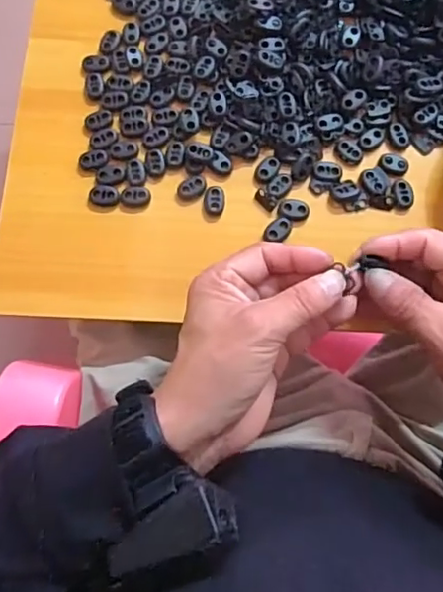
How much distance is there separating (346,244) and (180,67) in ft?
0.602

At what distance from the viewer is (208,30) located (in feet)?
1.361

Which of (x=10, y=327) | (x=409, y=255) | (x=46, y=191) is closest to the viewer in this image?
(x=409, y=255)

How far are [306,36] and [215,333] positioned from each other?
249mm

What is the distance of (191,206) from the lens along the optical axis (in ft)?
1.329

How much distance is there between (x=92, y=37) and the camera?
1.378 ft

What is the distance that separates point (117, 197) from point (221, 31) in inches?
6.08

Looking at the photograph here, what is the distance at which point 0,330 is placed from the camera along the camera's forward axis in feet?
2.541

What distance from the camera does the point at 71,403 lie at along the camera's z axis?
1.398 feet

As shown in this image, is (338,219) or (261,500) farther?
(338,219)

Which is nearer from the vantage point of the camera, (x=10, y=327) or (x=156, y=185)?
(x=156, y=185)

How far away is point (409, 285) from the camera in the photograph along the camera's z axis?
346 millimetres

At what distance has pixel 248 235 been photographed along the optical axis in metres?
0.405

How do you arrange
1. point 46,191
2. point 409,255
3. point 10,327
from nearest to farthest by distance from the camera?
point 409,255, point 46,191, point 10,327

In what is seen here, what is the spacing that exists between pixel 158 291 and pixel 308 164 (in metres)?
0.142

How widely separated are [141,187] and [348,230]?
0.501 feet

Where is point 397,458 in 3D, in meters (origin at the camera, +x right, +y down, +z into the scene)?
(0.121, 0.109, 0.416)

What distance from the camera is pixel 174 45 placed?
0.417 metres

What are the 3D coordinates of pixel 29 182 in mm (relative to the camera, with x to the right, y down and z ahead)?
(-140, -83, 400)

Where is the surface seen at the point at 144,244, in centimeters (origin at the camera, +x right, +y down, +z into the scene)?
(-5.5, -3.8, 40.4)

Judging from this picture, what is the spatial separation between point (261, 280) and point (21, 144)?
0.207m

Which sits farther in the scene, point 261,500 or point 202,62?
point 202,62

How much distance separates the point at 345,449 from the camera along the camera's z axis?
408 millimetres
